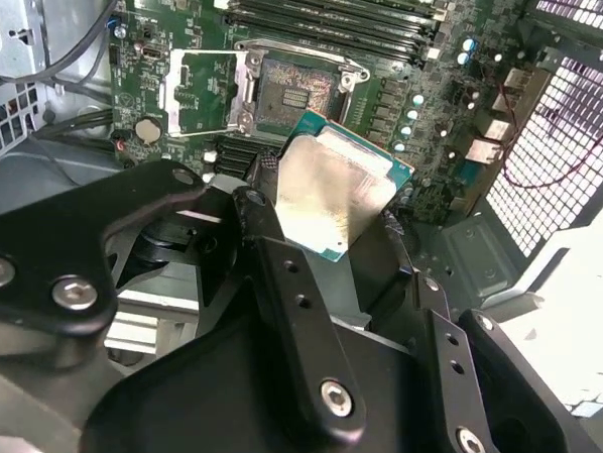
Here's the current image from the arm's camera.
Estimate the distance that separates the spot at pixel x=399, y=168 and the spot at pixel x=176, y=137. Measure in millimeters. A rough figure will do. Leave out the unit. 242
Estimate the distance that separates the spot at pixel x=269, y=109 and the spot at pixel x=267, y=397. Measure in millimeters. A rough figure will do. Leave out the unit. 277
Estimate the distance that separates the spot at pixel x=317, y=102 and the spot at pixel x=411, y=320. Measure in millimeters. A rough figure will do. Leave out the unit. 242
